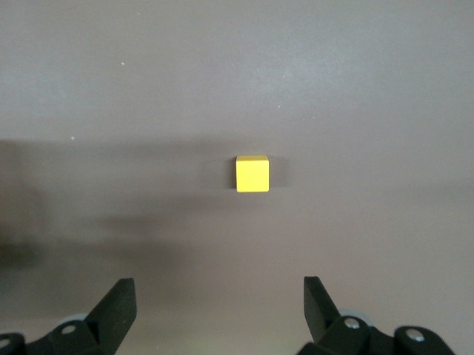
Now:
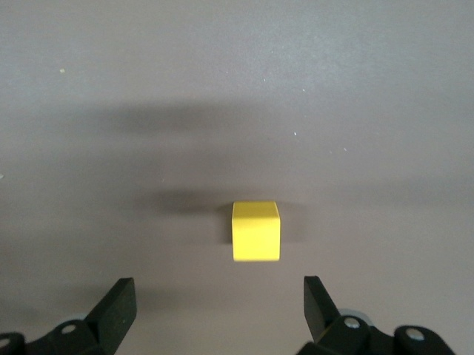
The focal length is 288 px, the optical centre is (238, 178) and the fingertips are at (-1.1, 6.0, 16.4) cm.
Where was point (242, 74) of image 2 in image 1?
[242, 66]
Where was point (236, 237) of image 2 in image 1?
[238, 175]
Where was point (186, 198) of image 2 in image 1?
[201, 154]
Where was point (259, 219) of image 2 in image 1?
[253, 161]
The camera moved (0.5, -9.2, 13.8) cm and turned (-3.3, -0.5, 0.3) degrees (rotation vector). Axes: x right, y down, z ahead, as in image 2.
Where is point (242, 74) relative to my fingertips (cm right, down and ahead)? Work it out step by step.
Match in image 1: (242, 66)
Lens distortion: small
With the camera's turn undone = (242, 66) rotated by (3.3, 0.5, -0.3) degrees = (244, 46)
Parallax in y = 46 - 74 = -28 px
Pixels from centre = 46 - 178 = -132 px
Depth = (focal length × move down - pixels from centre × move ahead) / parallax = (288 × (-9.2) - (-132) × 13.8) / (-28) = (-2649.6 - (-1821.6)) / (-28) = -828 / (-28) = 29.6 cm
Right of the camera = (x - centre x) × depth / focal length = (242 - 238) × 29.6 / 288 = 0.4 cm
Down from the camera = (y - centre y) × depth / focal length = (74 - 178) × 29.6 / 288 = -10.7 cm
From the fingertips = (right, down, depth) - fingertips = (0.4, -10.7, 29.6) - (-1.1, 6.0, 16.4) = (1.5, -16.7, 13.2) cm
Between the fingers? no
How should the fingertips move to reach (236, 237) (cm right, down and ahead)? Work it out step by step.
Match in image 1: (238, 175)
Lens distortion: small
With the camera's turn undone = (238, 175) rotated by (3.3, 0.5, -0.3) degrees = (240, 158)
Parallax in y = 158 - 237 = -79 px
Pixels from centre = 158 - 178 = -20 px
Depth = (focal length × move down - pixels from centre × move ahead) / parallax = (288 × (-9.2) - (-20) × 13.8) / (-79) = (-2649.6 - (-276)) / (-79) = -2373.6 / (-79) = 30.0 cm
Right of the camera = (x - centre x) × depth / focal length = (236 - 238) × 30.0 / 288 = -0.2 cm
Down from the camera = (y - centre y) × depth / focal length = (237 - 178) × 30.0 / 288 = 6.1 cm
From the fingertips = (right, down, depth) - fingertips = (-0.2, 6.1, 30.0) - (-1.1, 6.0, 16.4) = (0.9, 0.1, 13.6) cm
Between the fingers? no
